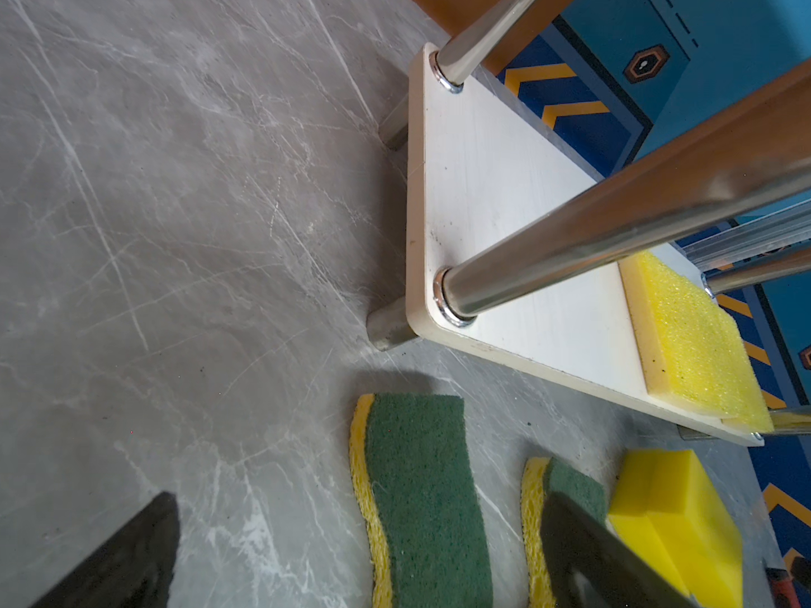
(1) Using clock directions with 12 straight ahead, is the yellow sponge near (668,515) nearer 3 o'clock or 9 o'clock for someone behind the camera facing the same way?
Solution: 3 o'clock
(2) Rotating the image by a full turn, which half holds the yellow sponge, left or right?
Solution: right
